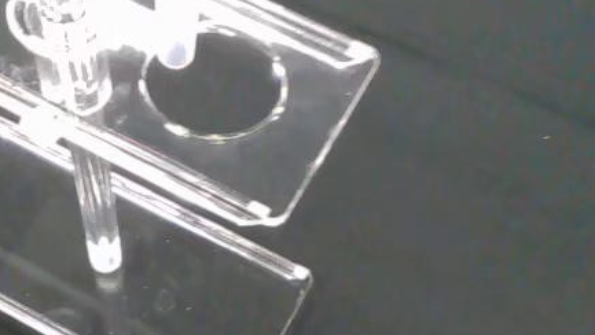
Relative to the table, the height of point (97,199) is 2.1 centimetres.
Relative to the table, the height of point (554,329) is 0.0 centimetres.
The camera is 39.6 centimetres above the table.
